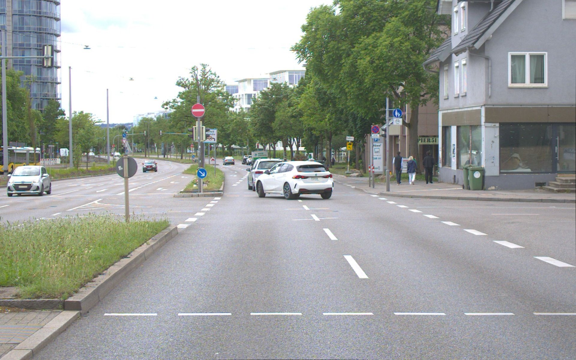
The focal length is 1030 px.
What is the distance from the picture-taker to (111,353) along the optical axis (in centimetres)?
808

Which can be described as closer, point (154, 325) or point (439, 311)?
point (154, 325)

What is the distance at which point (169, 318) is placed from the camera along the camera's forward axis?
10033 mm

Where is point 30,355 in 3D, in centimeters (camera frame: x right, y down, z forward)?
(-193, 134, 775)

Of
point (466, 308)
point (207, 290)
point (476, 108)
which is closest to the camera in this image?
point (466, 308)

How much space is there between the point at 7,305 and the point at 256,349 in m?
2.84

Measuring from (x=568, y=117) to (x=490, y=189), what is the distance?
454 cm

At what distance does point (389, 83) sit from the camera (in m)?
59.2

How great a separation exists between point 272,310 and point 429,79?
52458 millimetres

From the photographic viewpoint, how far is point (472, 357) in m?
7.97

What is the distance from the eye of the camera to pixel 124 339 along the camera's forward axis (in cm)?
870

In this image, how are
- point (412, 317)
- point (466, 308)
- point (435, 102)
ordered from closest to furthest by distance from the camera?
point (412, 317), point (466, 308), point (435, 102)

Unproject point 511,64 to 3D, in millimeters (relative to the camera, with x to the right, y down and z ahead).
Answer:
(9540, -4705, 43531)

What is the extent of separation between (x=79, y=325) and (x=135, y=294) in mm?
2144

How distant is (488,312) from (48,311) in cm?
436

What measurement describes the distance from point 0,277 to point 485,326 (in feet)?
17.2

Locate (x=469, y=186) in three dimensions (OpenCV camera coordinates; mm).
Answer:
(8271, 462, 46227)

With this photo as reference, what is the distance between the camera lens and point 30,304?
32.3ft

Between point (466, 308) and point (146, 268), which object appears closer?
point (466, 308)

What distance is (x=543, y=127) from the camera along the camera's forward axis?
50.5 metres

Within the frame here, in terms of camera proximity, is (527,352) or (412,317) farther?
(412,317)

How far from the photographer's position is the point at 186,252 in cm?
1640

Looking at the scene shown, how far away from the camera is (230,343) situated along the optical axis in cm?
859
